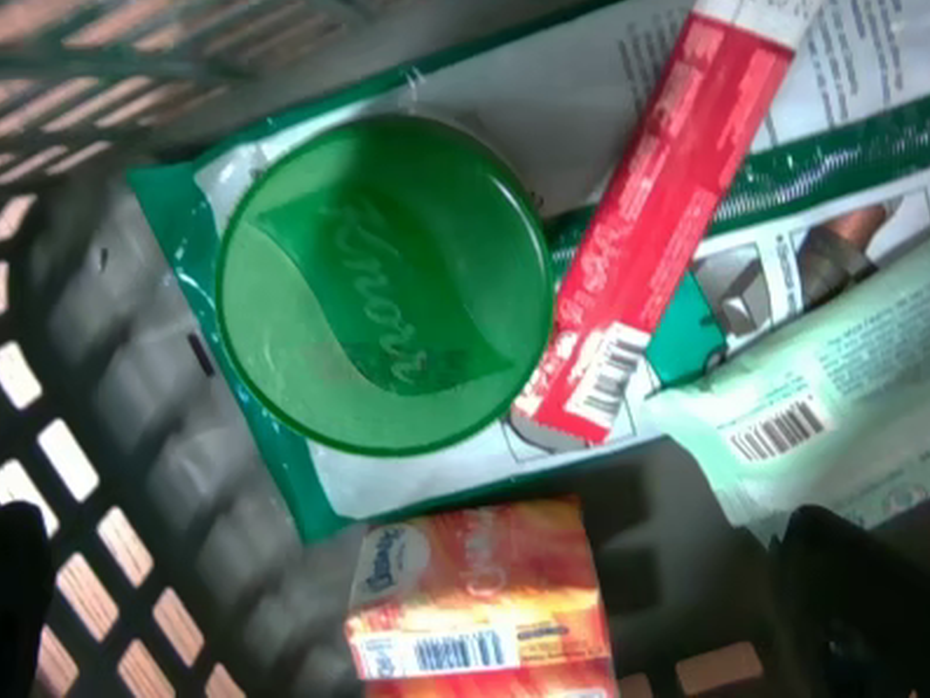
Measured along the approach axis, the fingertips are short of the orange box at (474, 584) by 0.094 metres.
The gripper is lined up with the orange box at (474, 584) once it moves 0.022 metres to the right and 0.112 metres down.
